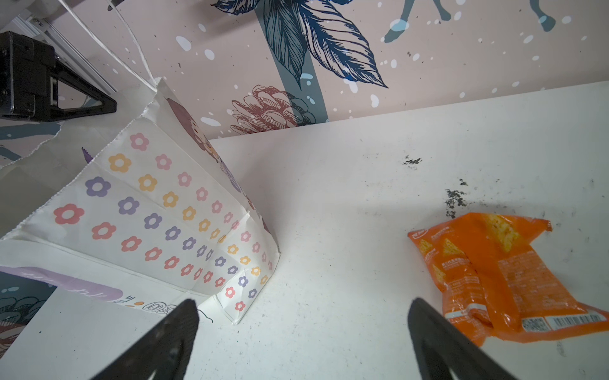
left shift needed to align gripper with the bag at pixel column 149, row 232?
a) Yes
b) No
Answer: a) Yes
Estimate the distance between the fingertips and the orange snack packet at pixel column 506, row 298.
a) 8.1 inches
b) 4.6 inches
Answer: a) 8.1 inches
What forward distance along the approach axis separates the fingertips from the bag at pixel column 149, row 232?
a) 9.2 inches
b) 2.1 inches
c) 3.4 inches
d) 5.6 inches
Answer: c) 3.4 inches
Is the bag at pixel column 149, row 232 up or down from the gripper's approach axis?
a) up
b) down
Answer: b) down
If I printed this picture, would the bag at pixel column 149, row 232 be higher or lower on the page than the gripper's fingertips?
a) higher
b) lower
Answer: a) higher
